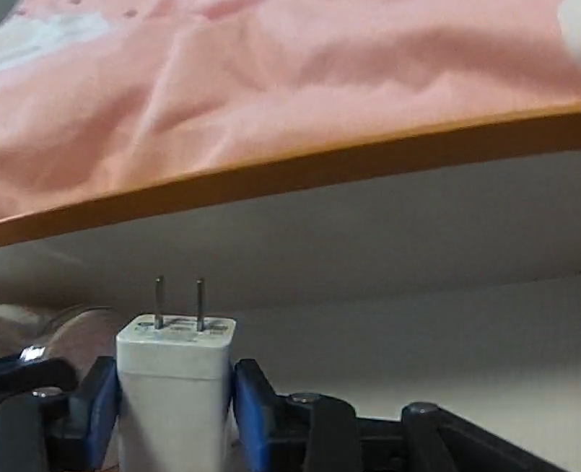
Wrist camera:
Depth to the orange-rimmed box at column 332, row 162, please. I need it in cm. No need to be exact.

14

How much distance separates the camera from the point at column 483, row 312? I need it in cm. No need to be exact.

21

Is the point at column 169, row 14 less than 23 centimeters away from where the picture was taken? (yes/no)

no

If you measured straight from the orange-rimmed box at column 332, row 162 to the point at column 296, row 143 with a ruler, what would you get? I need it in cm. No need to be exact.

12

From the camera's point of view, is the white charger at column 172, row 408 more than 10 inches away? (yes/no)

no

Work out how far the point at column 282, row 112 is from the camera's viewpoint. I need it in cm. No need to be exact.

27

